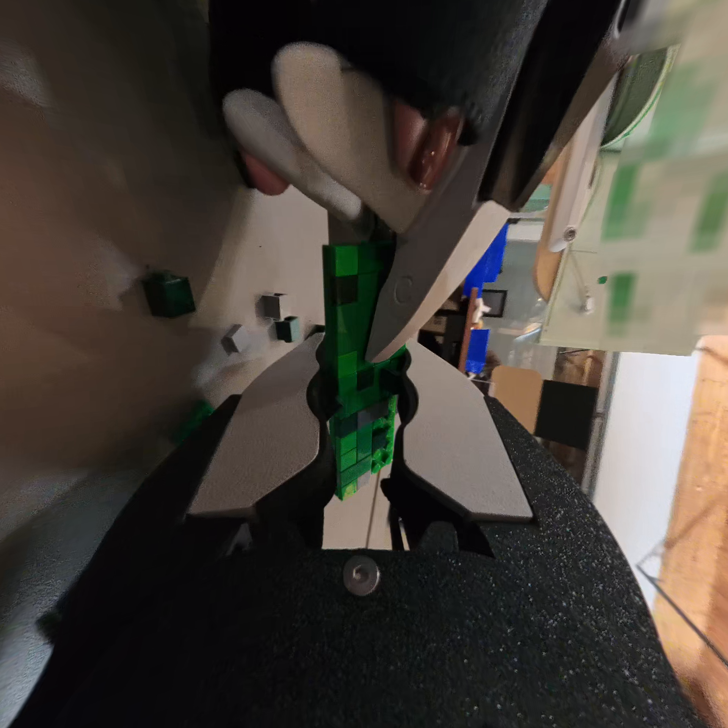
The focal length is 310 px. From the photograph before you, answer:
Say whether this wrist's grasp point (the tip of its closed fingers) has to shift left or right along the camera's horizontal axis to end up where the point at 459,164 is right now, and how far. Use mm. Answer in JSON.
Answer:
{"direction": "right", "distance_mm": 22}

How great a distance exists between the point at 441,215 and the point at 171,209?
0.07m

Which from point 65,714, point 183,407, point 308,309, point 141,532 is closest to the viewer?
point 65,714

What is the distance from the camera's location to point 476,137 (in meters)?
0.07

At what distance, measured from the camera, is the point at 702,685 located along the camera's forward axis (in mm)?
2868

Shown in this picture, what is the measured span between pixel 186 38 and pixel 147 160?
3.6 cm

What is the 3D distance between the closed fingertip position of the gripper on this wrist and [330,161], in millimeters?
87

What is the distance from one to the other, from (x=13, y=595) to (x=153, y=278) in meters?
0.08

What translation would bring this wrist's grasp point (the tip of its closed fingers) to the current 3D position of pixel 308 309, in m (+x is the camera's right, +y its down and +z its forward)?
(-0.031, -0.020, 0.025)

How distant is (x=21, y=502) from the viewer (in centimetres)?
6.4

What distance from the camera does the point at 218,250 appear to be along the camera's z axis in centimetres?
10.3

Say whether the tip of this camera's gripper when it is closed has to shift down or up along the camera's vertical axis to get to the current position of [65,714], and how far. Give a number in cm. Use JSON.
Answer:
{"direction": "down", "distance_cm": 5.2}

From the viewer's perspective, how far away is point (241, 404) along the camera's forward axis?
3.52 inches

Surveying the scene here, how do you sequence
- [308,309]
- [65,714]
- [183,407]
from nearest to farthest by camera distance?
1. [65,714]
2. [183,407]
3. [308,309]

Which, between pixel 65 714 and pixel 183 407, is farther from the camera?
pixel 183 407

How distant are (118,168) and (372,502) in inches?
17.61

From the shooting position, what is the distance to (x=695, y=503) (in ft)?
9.88

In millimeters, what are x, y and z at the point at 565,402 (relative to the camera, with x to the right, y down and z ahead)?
(942, 181, 1426)

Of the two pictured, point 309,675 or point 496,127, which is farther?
point 496,127

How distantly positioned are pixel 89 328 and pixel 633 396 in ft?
14.08

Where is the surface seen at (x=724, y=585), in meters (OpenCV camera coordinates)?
(3.349, 2.058, 2.841)

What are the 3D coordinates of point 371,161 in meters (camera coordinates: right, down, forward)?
(0.002, -0.043, 0.065)

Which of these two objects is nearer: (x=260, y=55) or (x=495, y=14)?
(x=495, y=14)

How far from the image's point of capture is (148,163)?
0.08 metres

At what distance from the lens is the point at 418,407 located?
89 mm

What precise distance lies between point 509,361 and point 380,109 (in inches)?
154.59

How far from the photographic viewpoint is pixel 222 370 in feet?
0.37
